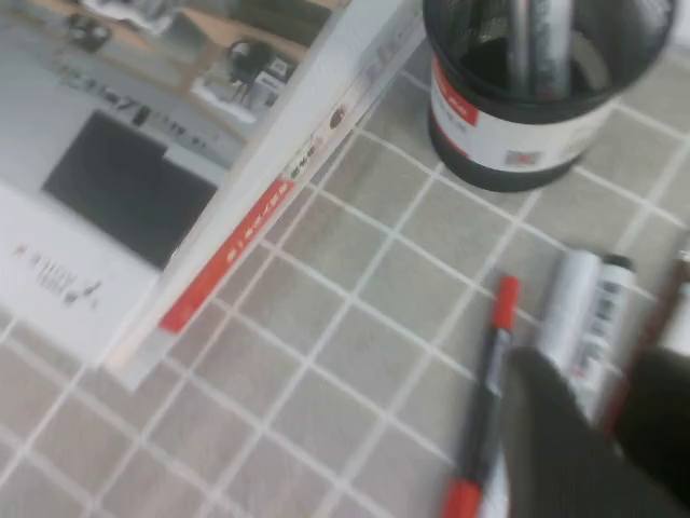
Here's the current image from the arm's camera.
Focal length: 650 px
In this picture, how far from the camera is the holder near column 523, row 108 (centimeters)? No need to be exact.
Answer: 24cm.
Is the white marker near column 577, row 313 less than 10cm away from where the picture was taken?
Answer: No.
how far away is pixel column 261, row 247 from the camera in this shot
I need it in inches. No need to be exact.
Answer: 13in.
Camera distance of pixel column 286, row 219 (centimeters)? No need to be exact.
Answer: 34cm.
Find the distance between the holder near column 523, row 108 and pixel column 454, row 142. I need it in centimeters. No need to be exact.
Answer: 6cm.
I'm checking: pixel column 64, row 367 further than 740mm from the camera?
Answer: No.
